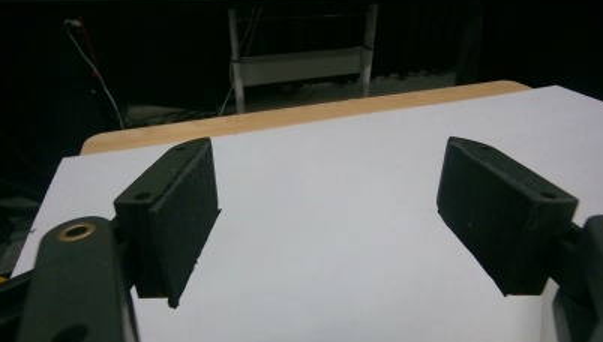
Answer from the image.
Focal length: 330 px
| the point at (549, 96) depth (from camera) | 0.58 metres |
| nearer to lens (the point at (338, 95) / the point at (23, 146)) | the point at (23, 146) |
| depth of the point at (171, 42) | 1.82 metres |
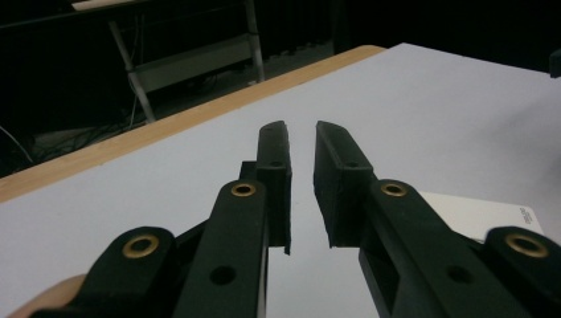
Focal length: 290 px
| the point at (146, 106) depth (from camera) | 1.70 metres |
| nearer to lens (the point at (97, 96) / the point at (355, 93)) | the point at (355, 93) |
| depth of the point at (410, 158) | 0.32 metres |
